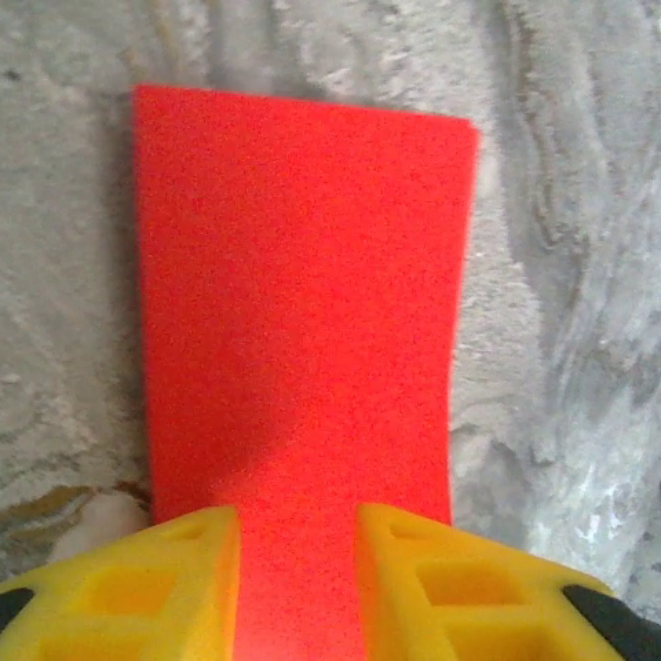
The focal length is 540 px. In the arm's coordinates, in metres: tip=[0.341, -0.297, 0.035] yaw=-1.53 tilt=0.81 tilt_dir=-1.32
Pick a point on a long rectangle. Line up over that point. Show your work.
Long rectangle: at (302, 276)
Where the gripper would land: (242, 502)
Gap right in the picture ≈ 0.015 m
Gap up in the picture ≈ 0.041 m
Picture right, in the arm's axes = (cos(yaw), sin(yaw)) = (cos(-1.53), sin(-1.53)) = (0.041, -0.999)
Picture up, in the arm's axes = (-sin(yaw), cos(yaw)) = (0.999, 0.041)
Move = gap right * picture right + gap up * picture up = 0.015 * (0.041, -0.999) + 0.041 * (0.999, 0.041) = (0.042, -0.013) m
Goal = tip + move = (0.341, -0.297) + (0.042, -0.013) = (0.383, -0.310) m
Length of the move = sqrt(0.042^2 + (-0.013)^2) = 0.044 m
Lined up before the move (within 0.02 m)? 0.044 >= 0.02, so no
